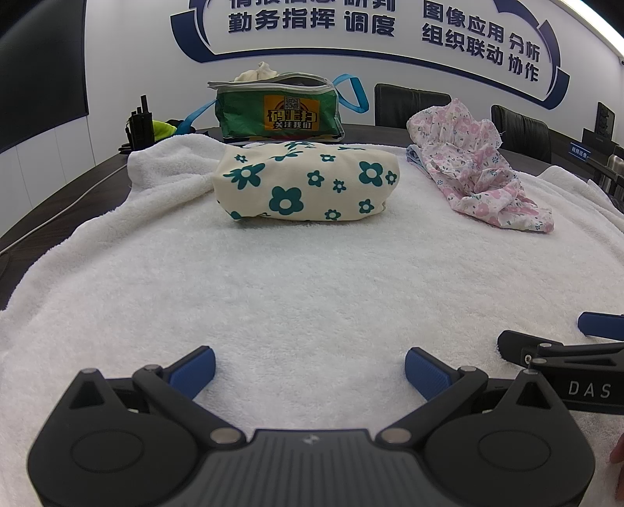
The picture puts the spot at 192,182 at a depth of thirty-two centimetres.
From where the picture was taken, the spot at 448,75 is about one hundred ninety-seven centimetres away.
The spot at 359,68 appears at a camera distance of two hundred one centimetres.
